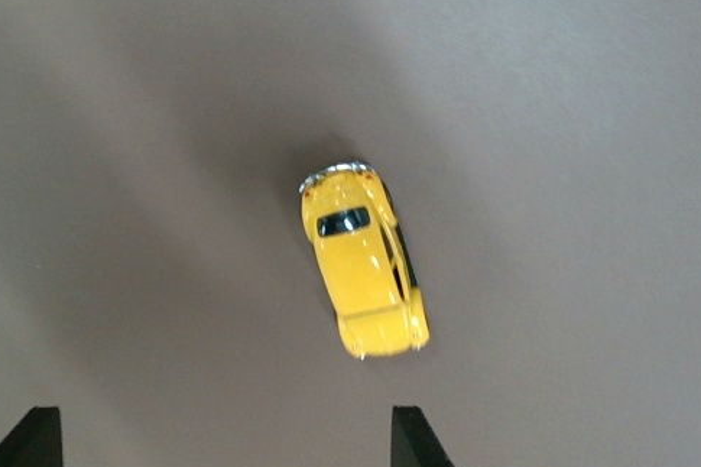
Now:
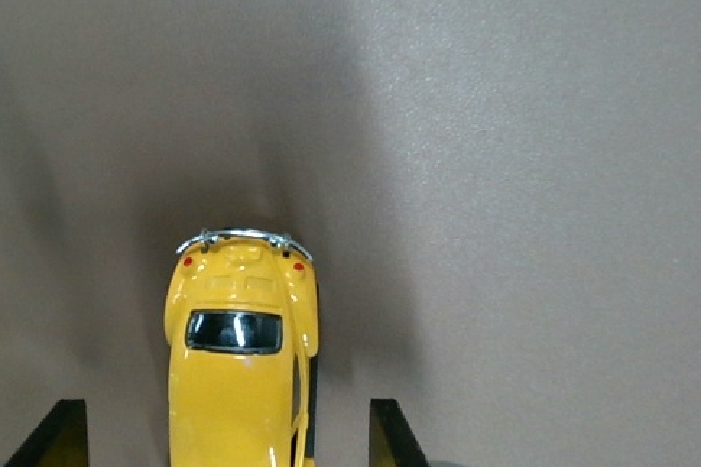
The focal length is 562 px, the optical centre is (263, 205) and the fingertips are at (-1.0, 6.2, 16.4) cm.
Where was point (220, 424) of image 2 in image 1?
[351, 275]
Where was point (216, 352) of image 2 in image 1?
[336, 236]
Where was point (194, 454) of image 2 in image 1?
[343, 296]
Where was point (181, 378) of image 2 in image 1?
[323, 256]
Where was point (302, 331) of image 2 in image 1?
[381, 212]
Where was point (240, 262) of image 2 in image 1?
[336, 185]
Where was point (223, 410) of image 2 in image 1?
[351, 266]
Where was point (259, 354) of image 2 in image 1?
[360, 231]
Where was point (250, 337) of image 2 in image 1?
[353, 223]
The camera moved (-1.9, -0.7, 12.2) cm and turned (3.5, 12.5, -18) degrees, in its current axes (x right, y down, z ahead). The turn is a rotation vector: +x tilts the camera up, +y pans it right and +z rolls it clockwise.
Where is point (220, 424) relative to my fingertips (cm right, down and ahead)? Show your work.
In image 1: (351, 275)
Lens distortion: small
Without the rotation = (351, 275) rotated by (-3.5, -12.5, 18) degrees = (198, 314)
Parallax in y = 314 - 424 = -110 px
Pixels from centre = 314 - 205 = 109 px
Depth = (focal length · move down - pixels from centre · move ahead) / parallax = (562 · (-0.7) - 109 · 12.2) / (-110) = (-393.4 - 1329.8) / (-110) = -1723.2 / (-110) = 15.7 cm
Right of the camera = (x - centre x) · depth / focal length = (220 - 263) · 15.7 / 562 = -1.2 cm
Down from the camera = (y - centre y) · depth / focal length = (424 - 205) · 15.7 / 562 = 6.1 cm
Offset = (right, down, depth) - fingertips = (-1.2, 6.1, 15.7) - (-1.0, 6.2, 16.4) = (-0.2, -0.1, -0.7) cm
Is that point where the fingertips would close? yes
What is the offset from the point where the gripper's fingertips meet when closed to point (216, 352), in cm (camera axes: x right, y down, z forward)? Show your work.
In image 1: (336, 236)
Lens distortion: small
Without the rotation = (336, 236) rotated by (-3.5, -12.5, 18) degrees = (196, 272)
Parallax in y = 272 - 352 = -80 px
Pixels from centre = 272 - 205 = 67 px
Depth = (focal length · move down - pixels from centre · move ahead) / parallax = (562 · (-0.7) - 67 · 12.2) / (-80) = (-393.4 - 817.4) / (-80) = -1210.8 / (-80) = 15.1 cm
Right of the camera = (x - centre x) · depth / focal length = (216 - 263) · 15.1 / 562 = -1.3 cm
Down from the camera = (y - centre y) · depth / focal length = (352 - 205) · 15.1 / 562 = 3.9 cm
Offset = (right, down, depth) - fingertips = (-1.3, 3.9, 15.1) - (-1.0, 6.2, 16.4) = (-0.3, -2.3, -1.3) cm
Is that point where the fingertips would close? no
